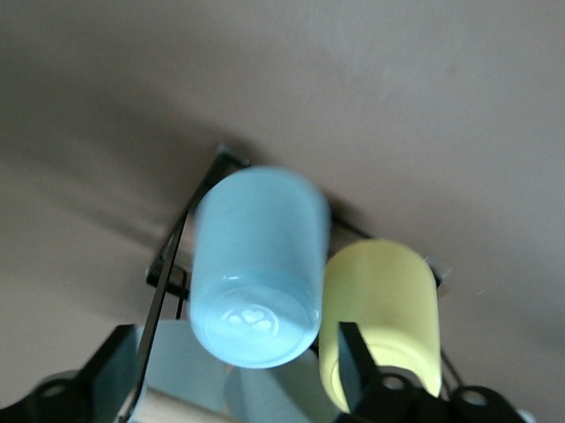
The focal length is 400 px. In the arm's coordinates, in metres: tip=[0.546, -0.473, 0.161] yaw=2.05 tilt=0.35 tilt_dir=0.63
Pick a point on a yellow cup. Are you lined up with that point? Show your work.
Yellow cup: at (384, 314)
Where the gripper would land: (238, 313)
Gap right in the picture ≈ 0.079 m
Gap up in the picture ≈ -0.033 m
Picture right, in the arm's axes = (cos(yaw), sin(yaw)) = (cos(2.05), sin(2.05)) = (-0.461, 0.887)
Picture up, in the arm's axes = (-sin(yaw), cos(yaw)) = (-0.887, -0.461)
Move = gap right · picture right + gap up · picture up = 0.079 · (-0.461, 0.887) + (-0.033) · (-0.887, -0.461) = (-0.007, 0.085) m
Target = tip + move = (0.546, -0.473) + (-0.007, 0.085) = (0.539, -0.388) m
Distance to move = √((-0.007)² + 0.085²) = 0.085 m
Lined up (within 0.02 m)? 0.085 ≥ 0.02, so no
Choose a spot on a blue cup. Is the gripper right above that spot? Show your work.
Blue cup: at (255, 263)
Where the gripper would land: (238, 313)
Gap right in the picture ≈ 0.009 m
Gap up in the picture ≈ 0.019 m
Picture right, in the arm's axes = (cos(yaw), sin(yaw)) = (cos(2.05), sin(2.05)) = (-0.461, 0.887)
Picture up, in the arm's axes = (-sin(yaw), cos(yaw)) = (-0.887, -0.461)
Move = gap right · picture right + gap up · picture up = 0.009 · (-0.461, 0.887) + 0.019 · (-0.887, -0.461) = (-0.021, -0.001) m
Target = tip + move = (0.546, -0.473) + (-0.021, -0.001) = (0.525, -0.474) m
Distance to move = √((-0.021)² + (-0.001)²) = 0.021 m
Lined up (within 0.02 m)? 0.021 ≥ 0.02, so no
